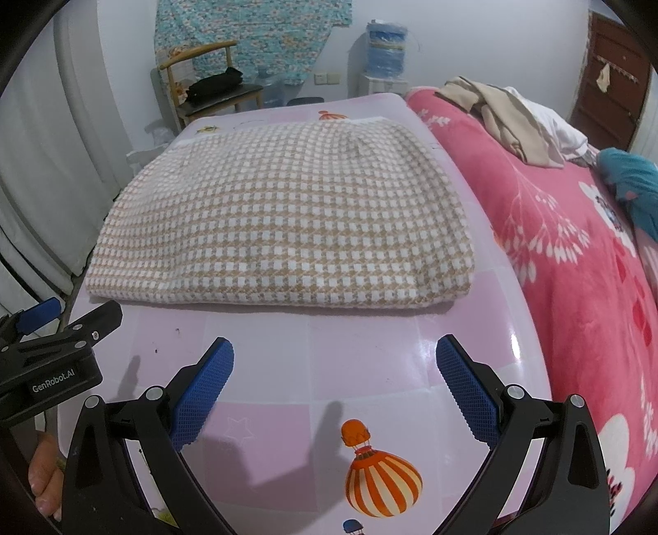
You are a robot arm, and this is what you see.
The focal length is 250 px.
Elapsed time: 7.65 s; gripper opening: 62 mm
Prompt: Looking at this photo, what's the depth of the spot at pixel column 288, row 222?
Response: Roughly 22.0 centimetres from the viewpoint.

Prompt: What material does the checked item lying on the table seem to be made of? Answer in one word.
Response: Fabric

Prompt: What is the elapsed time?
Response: The elapsed time is 7.65 s.

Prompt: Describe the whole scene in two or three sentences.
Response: A folded beige and white checked cloth lies on a pale pink table, with two black gripper fingers with blue pads in front of it. To the right is a bed with a pink floral cover and some fabric piled on it. In the background are a chair, a large blue water bottle, a patterned blue cloth and a brown door.

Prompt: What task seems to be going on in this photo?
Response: A gripper seems to be handling or folding a checked cloth on a table.

